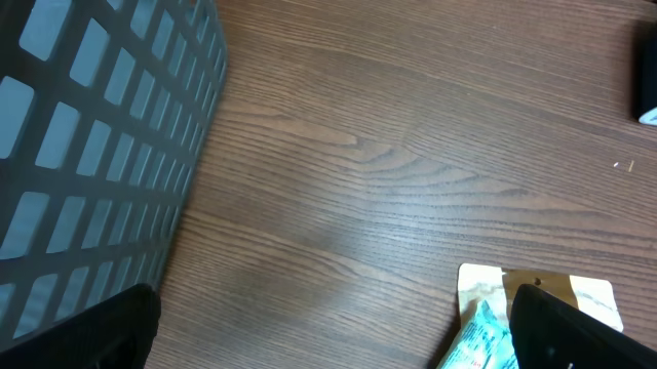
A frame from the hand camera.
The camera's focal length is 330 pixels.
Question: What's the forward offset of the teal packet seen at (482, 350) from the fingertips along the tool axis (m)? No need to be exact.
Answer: 0.13 m.

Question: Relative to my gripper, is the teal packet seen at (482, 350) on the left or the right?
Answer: My answer: right.

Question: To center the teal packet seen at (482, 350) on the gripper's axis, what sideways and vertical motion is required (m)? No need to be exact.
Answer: It's 0.14 m right and 0.19 m down.

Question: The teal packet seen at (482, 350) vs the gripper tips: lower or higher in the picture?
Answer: The teal packet seen at (482, 350) is lower in the picture.

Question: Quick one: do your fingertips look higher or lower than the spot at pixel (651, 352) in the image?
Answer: The fingertips are higher in the image.

